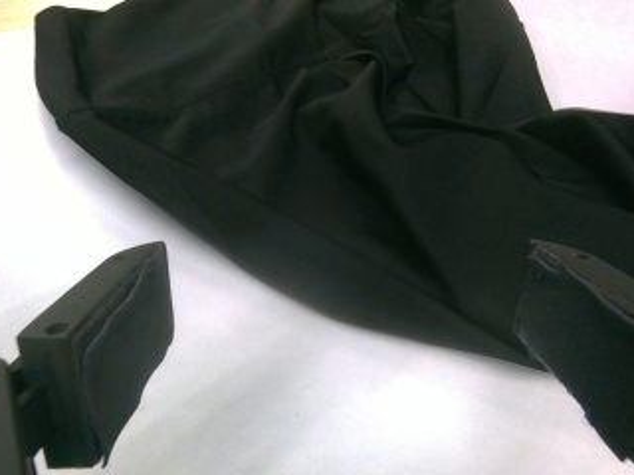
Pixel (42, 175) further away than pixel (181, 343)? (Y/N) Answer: Y
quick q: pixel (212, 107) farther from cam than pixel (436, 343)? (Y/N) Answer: Y
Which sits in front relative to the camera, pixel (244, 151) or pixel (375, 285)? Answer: pixel (375, 285)
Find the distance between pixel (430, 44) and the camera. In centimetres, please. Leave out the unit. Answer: 27.2
